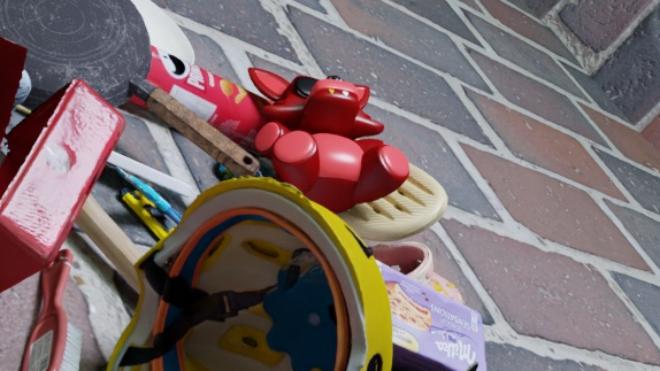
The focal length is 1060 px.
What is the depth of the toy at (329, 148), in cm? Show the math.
Endpoints: (255, 149), (401, 150)
Physical span ≈ 16.3 cm
Span in the image = sqrt((401 - 255)^2 + (150 - 149)^2) = 146 px
Distance = focal length * physical span / span in the image = 1060 * 16.3 / 146 = 118.3 cm
